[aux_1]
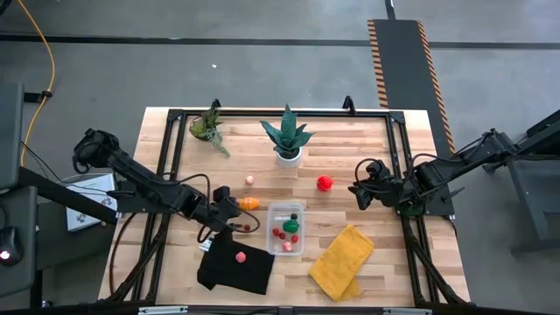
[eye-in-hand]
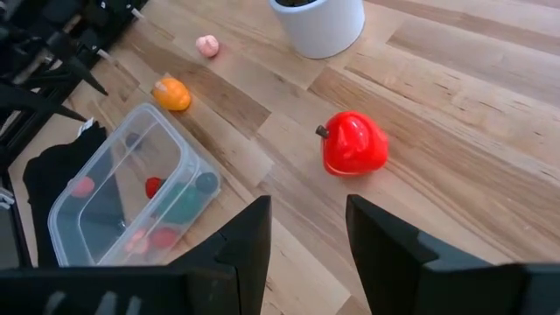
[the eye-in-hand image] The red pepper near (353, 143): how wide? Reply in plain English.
I'd estimate 2.3 inches.
